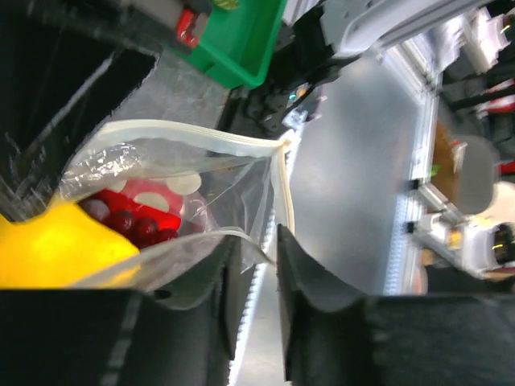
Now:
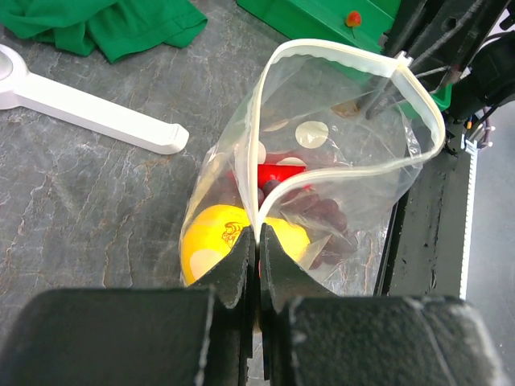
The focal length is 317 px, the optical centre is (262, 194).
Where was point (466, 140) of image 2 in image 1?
[293, 111]
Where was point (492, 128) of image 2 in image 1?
[323, 97]
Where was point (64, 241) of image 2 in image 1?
out of view
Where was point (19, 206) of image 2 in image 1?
out of view
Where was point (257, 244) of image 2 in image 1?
moved
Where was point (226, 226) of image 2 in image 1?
out of view
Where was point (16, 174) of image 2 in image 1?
out of view
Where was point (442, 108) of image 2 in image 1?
[254, 86]
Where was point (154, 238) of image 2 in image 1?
out of view
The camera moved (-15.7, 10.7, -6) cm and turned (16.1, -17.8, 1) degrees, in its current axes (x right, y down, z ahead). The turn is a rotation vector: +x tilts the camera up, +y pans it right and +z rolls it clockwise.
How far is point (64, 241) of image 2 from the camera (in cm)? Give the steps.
Same point in image 1: out of view, so can't triangulate
Estimated depth ≈ 28.6 cm
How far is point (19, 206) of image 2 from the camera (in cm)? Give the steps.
Same point in image 1: out of view, so can't triangulate
Estimated depth ≈ 28.2 cm
